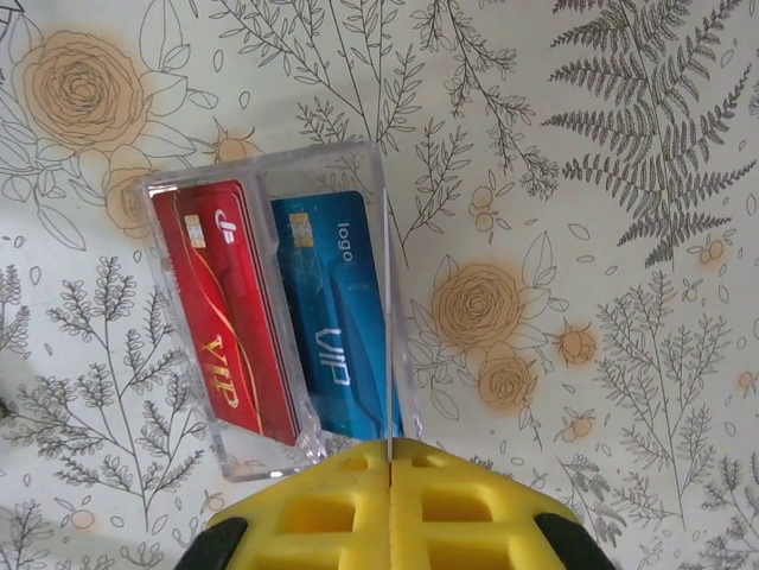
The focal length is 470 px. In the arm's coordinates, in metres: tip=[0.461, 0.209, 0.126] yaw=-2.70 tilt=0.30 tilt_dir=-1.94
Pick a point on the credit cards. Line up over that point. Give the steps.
Credit cards: pixel (329, 311)
Spot straight below the gripper: (347, 356)
Offset right in the image: about -0.004 m
Offset up in the image: about 0.014 m
Image right, in the arm's axes = (cos(yaw), sin(yaw)) = (cos(-2.70), sin(-2.70)) = (-0.904, -0.427)
Image up, in the arm's axes = (-sin(yaw), cos(yaw)) = (0.427, -0.904)
Move = offset right * image right + offset up * image up = -0.004 * (-0.904, -0.427) + 0.014 * (0.427, -0.904) = (0.010, -0.011) m
Target = tip + move = (0.461, 0.209) + (0.010, -0.011) = (0.471, 0.198) m
Distance to move = sqrt(0.010^2 + (-0.011)^2) = 0.015 m
Lined up to begin with (within 0.02 m)? 0.015 < 0.02, so yes
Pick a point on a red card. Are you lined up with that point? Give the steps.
Red card: pixel (231, 309)
Spot straight below the gripper: (347, 356)
Offset right in the image: about -0.035 m
Offset up in the image: about 0.014 m
Image right, in the arm's axes = (cos(yaw), sin(yaw)) = (cos(-2.70), sin(-2.70)) = (-0.904, -0.427)
Image up, in the arm's axes = (-sin(yaw), cos(yaw)) = (0.427, -0.904)
Move = offset right * image right + offset up * image up = -0.035 * (-0.904, -0.427) + 0.014 * (0.427, -0.904) = (0.038, 0.002) m
Target = tip + move = (0.461, 0.209) + (0.038, 0.002) = (0.499, 0.211) m
Distance to move = sqrt(0.038^2 + 0.002^2) = 0.038 m
Lined up (within 0.02 m)? 0.038 >= 0.02, so no
